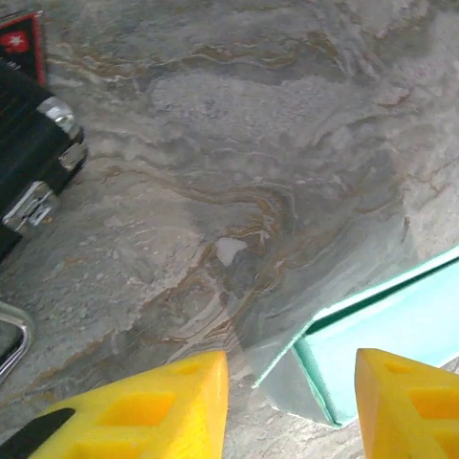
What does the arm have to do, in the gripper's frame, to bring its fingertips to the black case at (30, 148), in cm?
Left: 12.2 cm, up: 3.1 cm, forward: 10.3 cm
